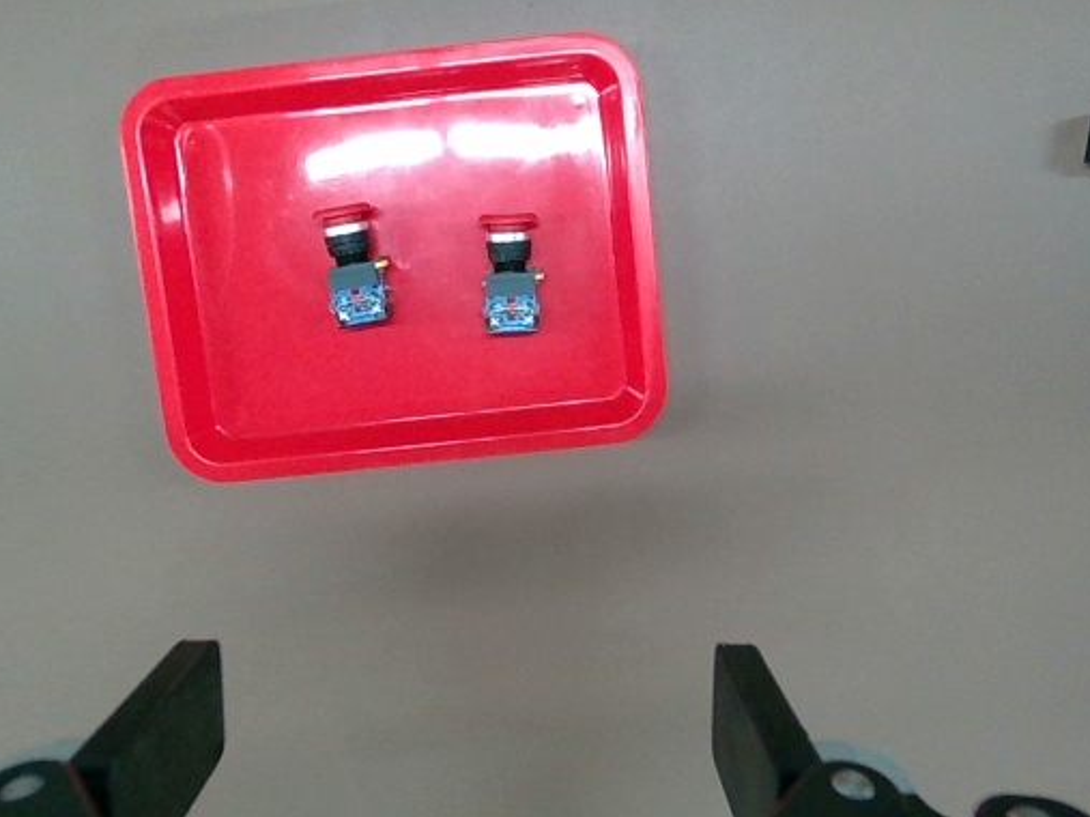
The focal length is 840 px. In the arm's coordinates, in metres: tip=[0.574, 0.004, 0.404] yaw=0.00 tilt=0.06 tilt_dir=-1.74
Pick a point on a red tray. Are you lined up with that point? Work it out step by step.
Red tray: pixel (390, 446)
Spot straight below the gripper: (513, 352)
Offset right in the image ≈ -0.082 m
Offset up in the image ≈ -0.057 m
Image right, in the arm's axes = (cos(yaw), sin(yaw)) = (cos(0.00), sin(0.00)) = (1.000, 0.000)
Image up, in the arm's axes = (-sin(yaw), cos(yaw)) = (0.000, 1.000)
Move = offset right · image right + offset up · image up = -0.082 · (1.000, 0.000) + (-0.057) · (0.000, 1.000) = (-0.082, -0.057) m
Goal = tip + move = (0.574, 0.004) + (-0.082, -0.057) = (0.492, -0.053) m
Length of the move = √((-0.082)² + (-0.057)²) = 0.100 m
Lined up (within 0.02 m)? 0.100 ≥ 0.02, so no
